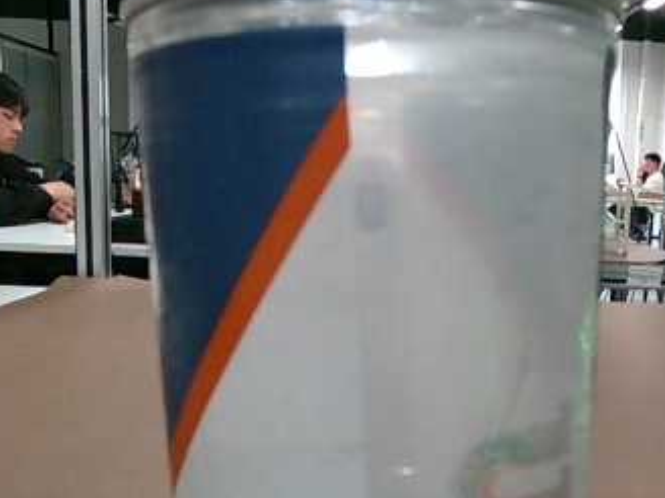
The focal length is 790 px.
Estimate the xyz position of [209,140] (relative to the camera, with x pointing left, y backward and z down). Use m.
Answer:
(0.014, -0.097, -0.013)

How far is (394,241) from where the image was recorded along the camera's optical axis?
92mm

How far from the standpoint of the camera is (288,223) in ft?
0.309

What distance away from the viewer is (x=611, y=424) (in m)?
0.584

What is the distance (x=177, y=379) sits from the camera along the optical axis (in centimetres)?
10.7

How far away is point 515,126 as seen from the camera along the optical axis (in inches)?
3.62

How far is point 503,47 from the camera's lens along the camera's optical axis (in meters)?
0.090

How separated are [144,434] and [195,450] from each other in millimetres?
483

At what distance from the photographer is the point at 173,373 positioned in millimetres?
108

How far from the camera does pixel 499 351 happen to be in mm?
95

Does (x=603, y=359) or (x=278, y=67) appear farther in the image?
(x=603, y=359)

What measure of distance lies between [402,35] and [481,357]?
39mm

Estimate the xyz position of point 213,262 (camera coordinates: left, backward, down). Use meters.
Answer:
(0.014, -0.099, 0.002)

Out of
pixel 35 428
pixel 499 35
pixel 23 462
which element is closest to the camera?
pixel 499 35

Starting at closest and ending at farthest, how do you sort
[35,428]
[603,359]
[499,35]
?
1. [499,35]
2. [35,428]
3. [603,359]

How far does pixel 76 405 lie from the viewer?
629 millimetres

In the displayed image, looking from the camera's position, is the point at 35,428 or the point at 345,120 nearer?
the point at 345,120

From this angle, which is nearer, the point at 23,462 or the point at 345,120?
the point at 345,120

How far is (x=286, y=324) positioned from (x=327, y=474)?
1.9 cm

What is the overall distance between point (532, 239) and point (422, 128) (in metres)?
0.019

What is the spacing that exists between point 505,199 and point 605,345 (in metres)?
0.831

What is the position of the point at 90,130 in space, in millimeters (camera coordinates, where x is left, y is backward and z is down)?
(356, -1243, -175)

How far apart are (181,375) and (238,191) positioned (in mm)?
27
